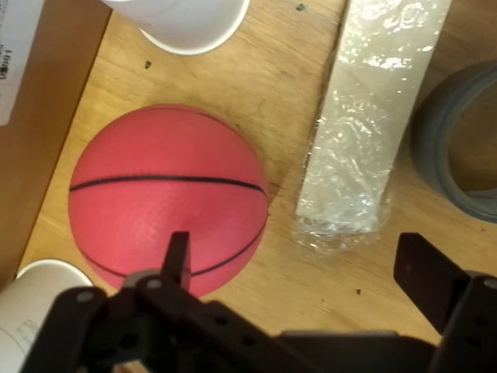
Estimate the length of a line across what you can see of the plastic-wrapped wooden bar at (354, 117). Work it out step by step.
Real size: about 5.7 cm
Edge pixels: (319, 107), (404, 132)
Apparent size = sqrt((404 - 319)^2 + (132 - 107)^2) = 89 px
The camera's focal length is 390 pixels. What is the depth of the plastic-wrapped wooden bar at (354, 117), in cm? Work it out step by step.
Depth = focal length * real size / apparent size = 390 * 5.7 / 89 = 25.0 cm
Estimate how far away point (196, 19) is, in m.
0.219
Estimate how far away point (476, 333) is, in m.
0.088
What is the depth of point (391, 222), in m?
0.279
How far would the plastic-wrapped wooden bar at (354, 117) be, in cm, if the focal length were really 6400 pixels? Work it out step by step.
Depth = focal length * real size / apparent size = 6400 * 5.7 / 89 = 409.9 cm
